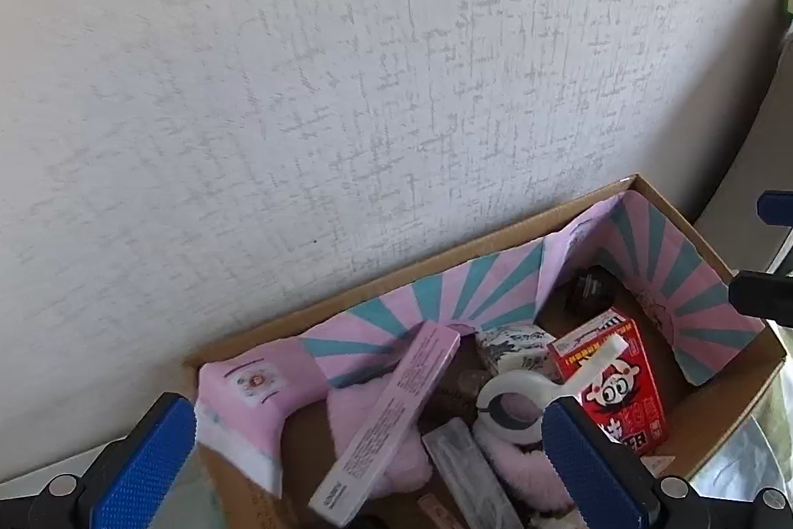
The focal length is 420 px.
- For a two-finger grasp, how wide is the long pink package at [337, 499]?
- 0.021 m
